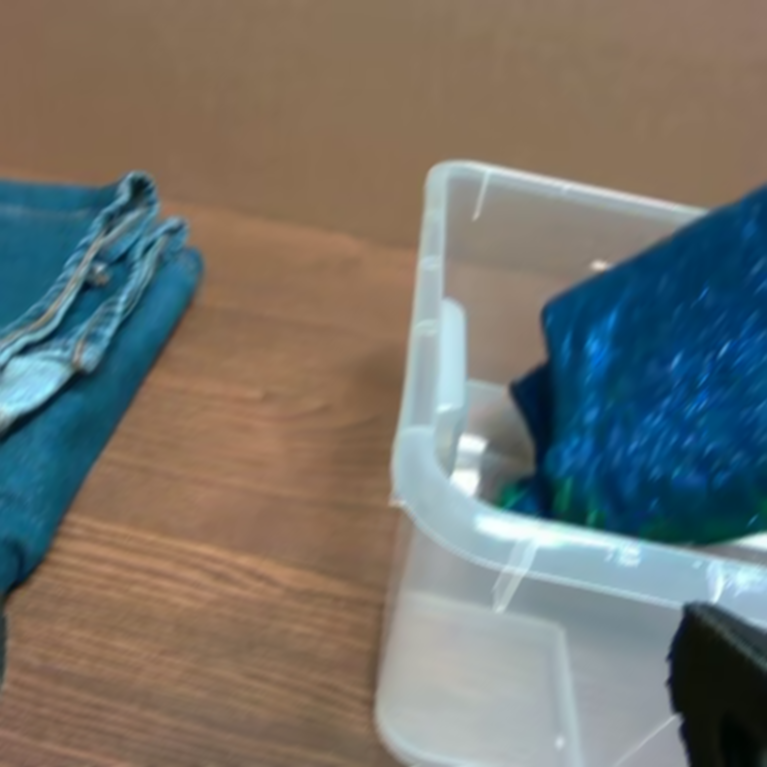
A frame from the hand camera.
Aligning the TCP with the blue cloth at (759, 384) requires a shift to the right.
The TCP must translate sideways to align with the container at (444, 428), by 2.9 cm to the right.
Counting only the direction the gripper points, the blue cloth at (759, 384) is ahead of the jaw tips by 14.6 cm.
